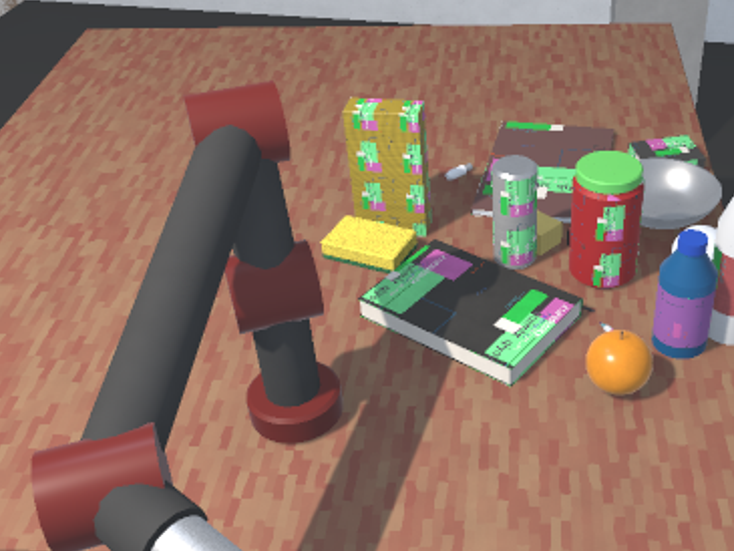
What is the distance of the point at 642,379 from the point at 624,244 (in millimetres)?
194

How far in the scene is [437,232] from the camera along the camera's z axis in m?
1.271

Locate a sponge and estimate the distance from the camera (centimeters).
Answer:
[369,244], 121.8 centimeters

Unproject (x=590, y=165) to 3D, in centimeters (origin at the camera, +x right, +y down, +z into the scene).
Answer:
(25.0, -12.4, 108.9)

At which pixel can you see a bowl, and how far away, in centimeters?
(676,194), 128.1 centimeters

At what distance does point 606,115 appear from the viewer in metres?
1.482

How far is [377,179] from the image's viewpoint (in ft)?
4.036

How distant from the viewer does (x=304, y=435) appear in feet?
3.229

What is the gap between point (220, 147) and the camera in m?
0.847

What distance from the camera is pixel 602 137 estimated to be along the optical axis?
141.1cm

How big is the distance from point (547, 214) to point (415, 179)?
18.6 cm

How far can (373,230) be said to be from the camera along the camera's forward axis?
1.242m

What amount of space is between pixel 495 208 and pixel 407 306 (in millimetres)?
161

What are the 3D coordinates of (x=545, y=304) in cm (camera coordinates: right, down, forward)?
(20.1, 3.2, 109.2)

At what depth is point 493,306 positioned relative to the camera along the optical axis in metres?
1.098

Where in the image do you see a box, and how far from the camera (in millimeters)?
(389,161), 1210 millimeters

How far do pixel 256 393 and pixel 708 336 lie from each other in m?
0.495
